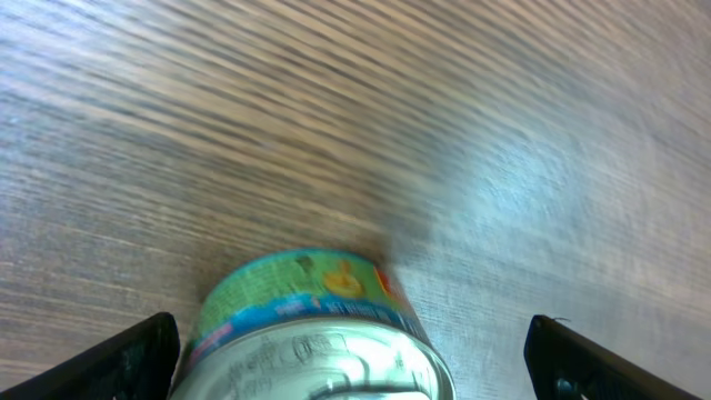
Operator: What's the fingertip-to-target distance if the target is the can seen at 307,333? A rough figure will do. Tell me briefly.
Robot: I estimate 2 centimeters.
